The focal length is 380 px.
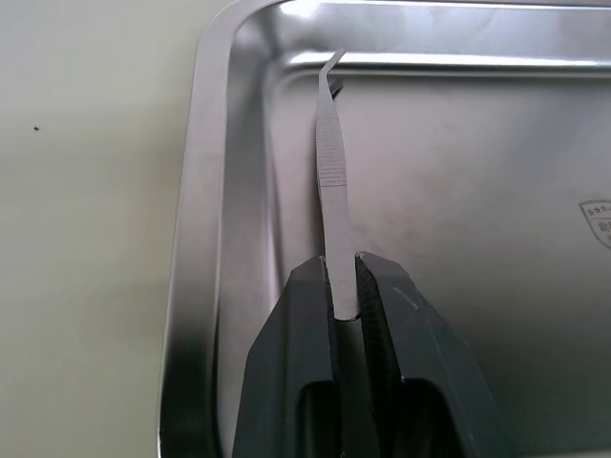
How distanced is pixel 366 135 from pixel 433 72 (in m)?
0.049

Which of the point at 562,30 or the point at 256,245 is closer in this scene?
the point at 256,245

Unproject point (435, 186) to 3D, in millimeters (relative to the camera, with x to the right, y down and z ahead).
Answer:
(45, -14, 130)

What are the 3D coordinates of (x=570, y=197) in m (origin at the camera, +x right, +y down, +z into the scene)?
(0.093, -0.010, 0.131)

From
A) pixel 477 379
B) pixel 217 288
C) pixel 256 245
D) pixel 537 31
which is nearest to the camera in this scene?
pixel 477 379

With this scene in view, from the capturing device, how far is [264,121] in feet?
0.452

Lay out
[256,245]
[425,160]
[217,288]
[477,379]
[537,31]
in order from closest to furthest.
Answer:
[477,379]
[217,288]
[256,245]
[425,160]
[537,31]

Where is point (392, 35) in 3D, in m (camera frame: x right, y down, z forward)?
(0.036, -0.080, 0.155)

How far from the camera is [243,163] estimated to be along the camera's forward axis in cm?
12.0

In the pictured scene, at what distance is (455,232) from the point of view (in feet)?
0.397

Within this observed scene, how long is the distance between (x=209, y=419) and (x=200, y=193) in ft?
0.180

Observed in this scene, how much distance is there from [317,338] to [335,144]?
79 millimetres

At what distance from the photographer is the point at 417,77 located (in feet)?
0.519

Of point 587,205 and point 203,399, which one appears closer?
point 203,399

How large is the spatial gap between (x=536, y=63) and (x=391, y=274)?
0.477 ft

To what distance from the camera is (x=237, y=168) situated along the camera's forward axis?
115mm

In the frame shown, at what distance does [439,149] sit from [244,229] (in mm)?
79

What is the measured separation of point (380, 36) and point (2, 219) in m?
0.164

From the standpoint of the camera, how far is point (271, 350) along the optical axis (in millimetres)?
64

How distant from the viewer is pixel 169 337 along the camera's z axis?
81 millimetres

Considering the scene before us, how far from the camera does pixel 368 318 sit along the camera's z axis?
0.079 m

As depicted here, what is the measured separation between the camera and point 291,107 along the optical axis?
5.68 inches

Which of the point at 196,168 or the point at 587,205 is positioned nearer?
the point at 196,168
